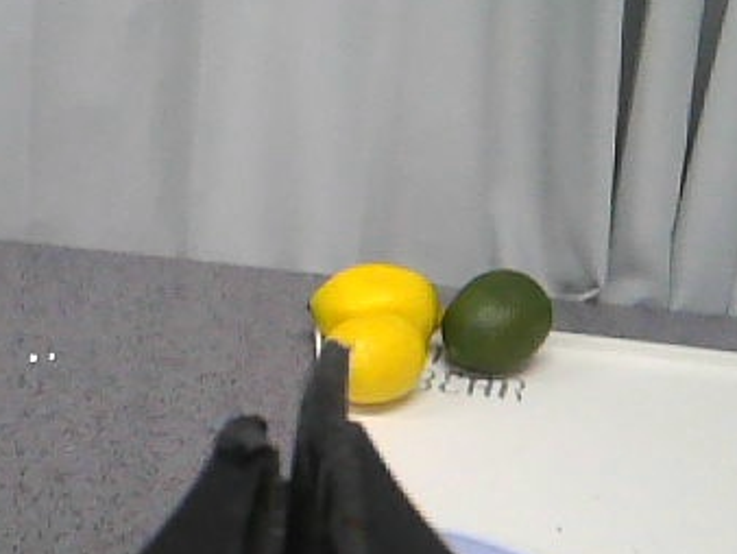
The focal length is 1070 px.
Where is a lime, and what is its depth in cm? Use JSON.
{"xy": [500, 317], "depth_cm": 70.5}
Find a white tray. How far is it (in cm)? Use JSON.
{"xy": [635, 463], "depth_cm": 65.5}
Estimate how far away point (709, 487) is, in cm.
63.9
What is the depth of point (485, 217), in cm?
86.0
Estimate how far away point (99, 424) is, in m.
0.62
